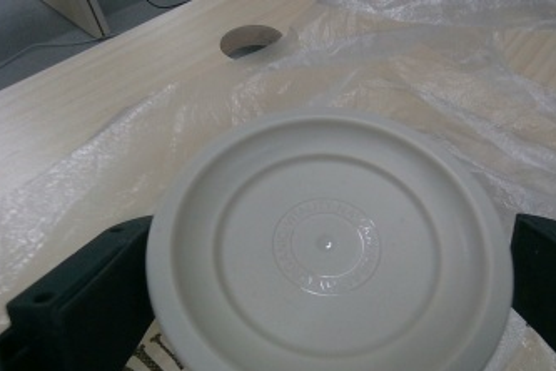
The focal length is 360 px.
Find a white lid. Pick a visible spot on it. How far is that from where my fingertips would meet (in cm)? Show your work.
Where the fingertips would meet: at (338, 221), depth ≈ 11.2 cm
White lid: at (331, 266), depth ≈ 8.2 cm
Forward = object depth - fingertip depth = 8.2 - 11.2 = -3.0 cm
Right of the fingertips ≈ -0.4 cm
Down from the fingertips ≈ 0.8 cm
Straight-line distance = √(forward² + right² + down²) = √((-3.0)² + (-0.4)² + 0.8²) = 3.1 cm
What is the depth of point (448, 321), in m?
0.071
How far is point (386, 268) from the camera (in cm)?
8.1
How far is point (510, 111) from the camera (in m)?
0.173
